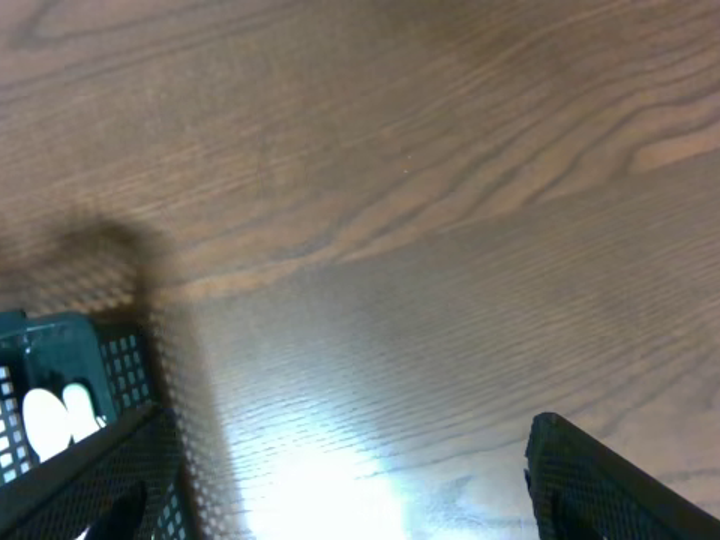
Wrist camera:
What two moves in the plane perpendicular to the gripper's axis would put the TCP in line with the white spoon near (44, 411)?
left 23.2 cm, down 18.0 cm

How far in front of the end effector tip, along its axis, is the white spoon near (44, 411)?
21.4 cm

